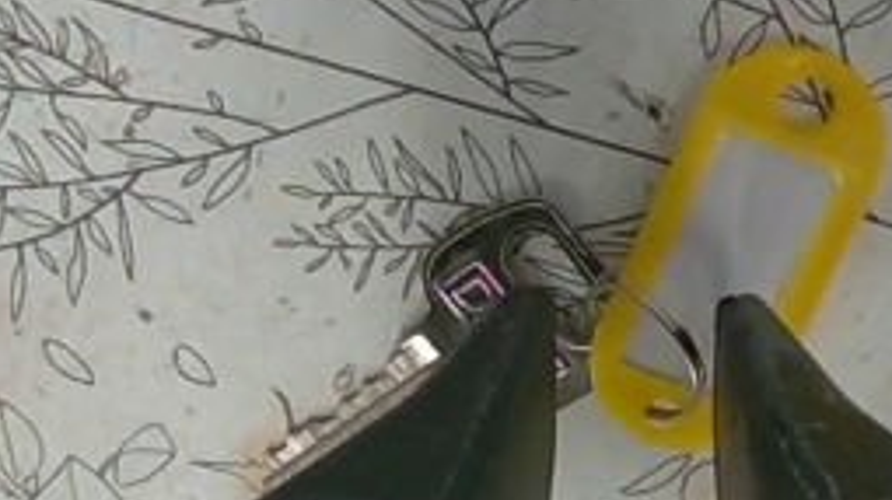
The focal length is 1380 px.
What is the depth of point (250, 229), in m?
0.158
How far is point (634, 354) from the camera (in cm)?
15.6
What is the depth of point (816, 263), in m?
0.154
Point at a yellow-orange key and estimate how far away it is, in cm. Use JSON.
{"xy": [771, 183], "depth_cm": 15.2}
